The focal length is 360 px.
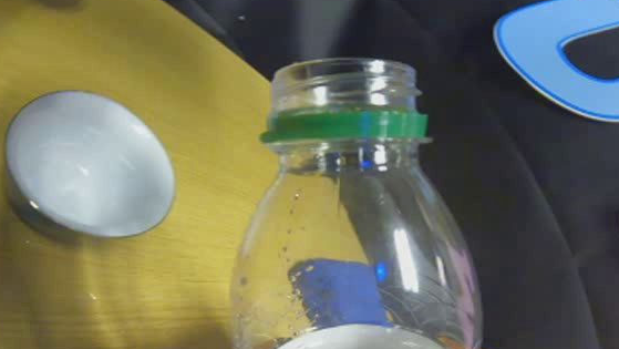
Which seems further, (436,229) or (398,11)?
(398,11)

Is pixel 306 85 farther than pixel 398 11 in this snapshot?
No

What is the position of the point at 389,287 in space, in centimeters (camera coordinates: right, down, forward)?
(1.6, 2.6, 6.8)

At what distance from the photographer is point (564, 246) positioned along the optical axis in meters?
0.336

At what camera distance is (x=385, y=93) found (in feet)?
0.248

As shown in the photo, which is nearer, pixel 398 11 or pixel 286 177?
pixel 286 177

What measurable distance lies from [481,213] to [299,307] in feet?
1.326

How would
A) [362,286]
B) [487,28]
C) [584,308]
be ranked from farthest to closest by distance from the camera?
[487,28] → [584,308] → [362,286]

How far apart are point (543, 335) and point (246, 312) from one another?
0.428 meters

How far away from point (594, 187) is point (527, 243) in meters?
0.120

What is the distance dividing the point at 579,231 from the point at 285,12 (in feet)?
1.771

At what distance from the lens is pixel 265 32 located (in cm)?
52.6

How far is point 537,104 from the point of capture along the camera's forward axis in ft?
1.261

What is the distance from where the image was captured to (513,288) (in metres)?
0.361

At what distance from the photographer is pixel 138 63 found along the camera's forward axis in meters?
0.297

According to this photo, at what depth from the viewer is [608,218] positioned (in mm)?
308

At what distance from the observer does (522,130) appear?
0.393 meters

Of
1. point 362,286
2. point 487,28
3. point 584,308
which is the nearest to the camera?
point 362,286

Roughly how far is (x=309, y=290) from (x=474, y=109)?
43.9 cm

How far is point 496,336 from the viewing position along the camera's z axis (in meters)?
0.357

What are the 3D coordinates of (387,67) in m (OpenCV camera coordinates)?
(0.017, -0.028, 0.075)

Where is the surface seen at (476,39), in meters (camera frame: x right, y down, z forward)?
(0.208, -0.208, 0.392)
